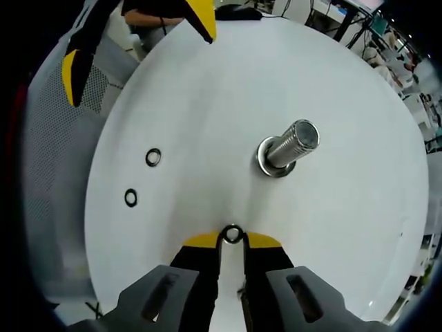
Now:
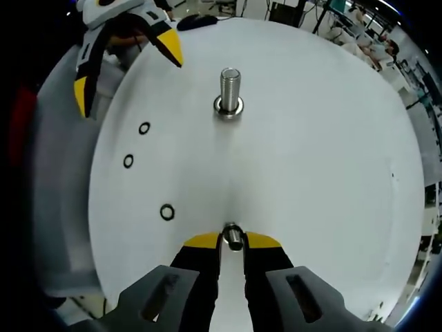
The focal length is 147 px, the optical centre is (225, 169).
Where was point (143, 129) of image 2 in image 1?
[151, 158]
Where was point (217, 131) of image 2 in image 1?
[252, 186]
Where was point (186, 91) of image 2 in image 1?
[218, 111]
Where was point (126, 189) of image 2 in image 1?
[127, 228]
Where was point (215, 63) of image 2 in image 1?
[260, 76]
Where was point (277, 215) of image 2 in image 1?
hidden
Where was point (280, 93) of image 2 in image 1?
[332, 141]
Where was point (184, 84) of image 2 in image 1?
[216, 97]
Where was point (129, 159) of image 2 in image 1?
[131, 192]
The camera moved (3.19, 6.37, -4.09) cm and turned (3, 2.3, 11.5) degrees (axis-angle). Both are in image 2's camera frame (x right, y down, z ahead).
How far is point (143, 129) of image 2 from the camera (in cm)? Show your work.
Match in image 1: (151, 158)
Lens distortion: too large to triangulate
Depth by eye ≈ 17.4 cm
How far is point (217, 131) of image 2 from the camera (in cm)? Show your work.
Match in image 1: (252, 186)
Lens distortion: small
Without the rotation = (252, 186) rotated by (-3, -2.3, -11.5) degrees = (250, 189)
Disparity in y = 189 - 131 = 58 px
Pixels from centre = 189 - 169 = 20 px
Depth = (focal length * move down - pixels from centre * move ahead) / disparity = (147 * 6.37 - 20 * (-4.09)) / 58 = (936.39 - (-81.8)) / 58 = 1018.19 / 58 = 17.6 cm
